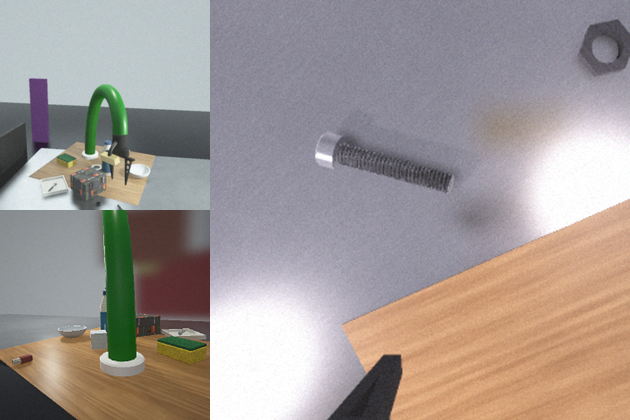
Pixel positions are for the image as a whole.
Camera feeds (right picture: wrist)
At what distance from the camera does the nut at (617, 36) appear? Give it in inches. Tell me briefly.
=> The camera is 5.8 inches from the nut at (617, 36).
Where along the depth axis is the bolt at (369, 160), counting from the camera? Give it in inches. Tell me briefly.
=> Looks like 6.7 inches.
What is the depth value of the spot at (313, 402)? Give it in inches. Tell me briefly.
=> Somewhere near 7.9 inches.
